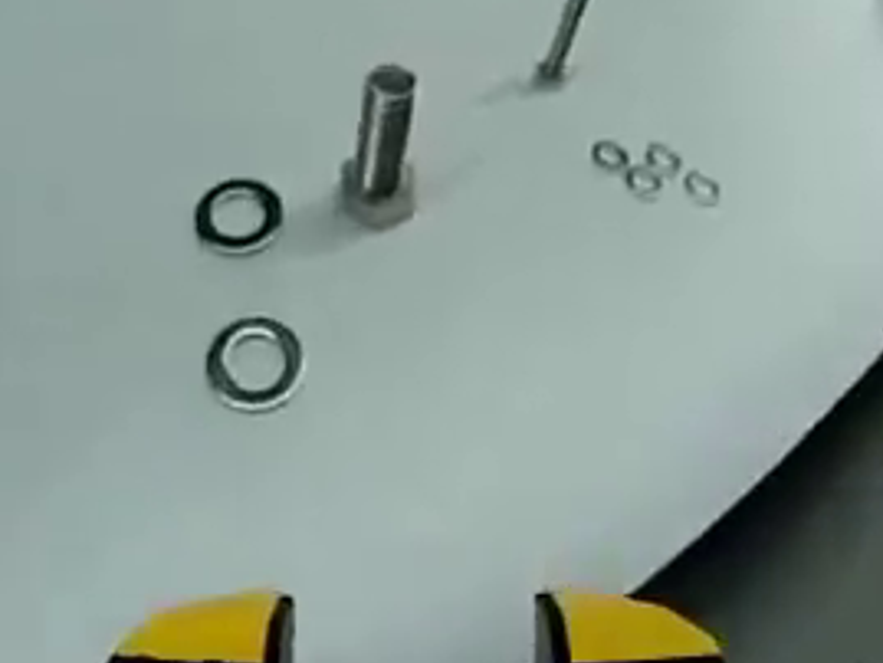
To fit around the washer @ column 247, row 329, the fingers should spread 3 centimeters.
